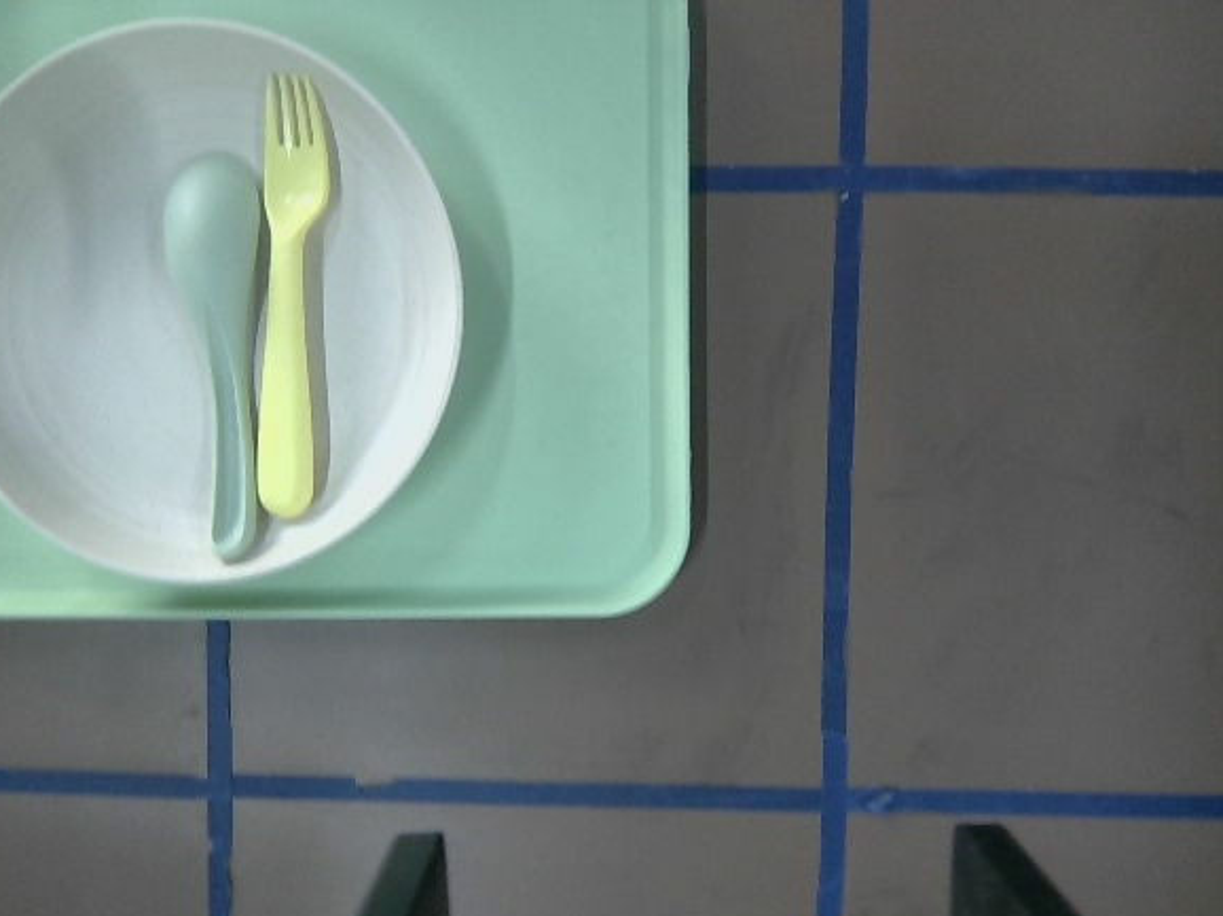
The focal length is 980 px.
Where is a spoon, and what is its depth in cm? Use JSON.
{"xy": [210, 221], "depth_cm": 35.9}
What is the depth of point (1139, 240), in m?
0.37
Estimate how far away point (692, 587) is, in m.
0.39
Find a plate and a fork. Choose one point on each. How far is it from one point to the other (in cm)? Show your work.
Plate: at (75, 369), depth ≈ 38.0 cm
Fork: at (295, 121), depth ≈ 36.0 cm
Offset across the image ≈ 12.7 cm
Depth offset = 38.0 - 36.0 = 2.0 cm
Total distance = √(offset across the image² + depth offset²) = √(12.7² + 2.0²) = 12.9 cm
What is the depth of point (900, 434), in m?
0.38
